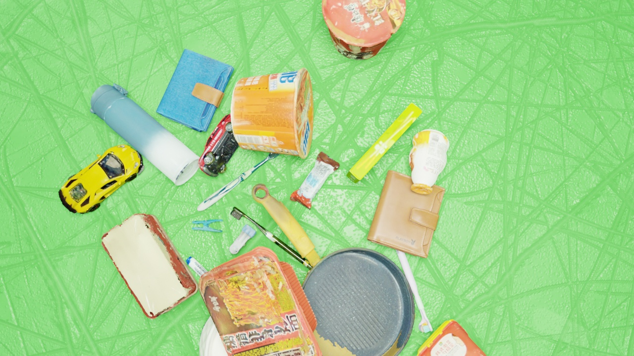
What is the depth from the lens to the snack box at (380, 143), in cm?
78.0
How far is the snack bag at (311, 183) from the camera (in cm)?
80.7
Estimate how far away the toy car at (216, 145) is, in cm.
80.6
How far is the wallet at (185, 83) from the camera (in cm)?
82.6
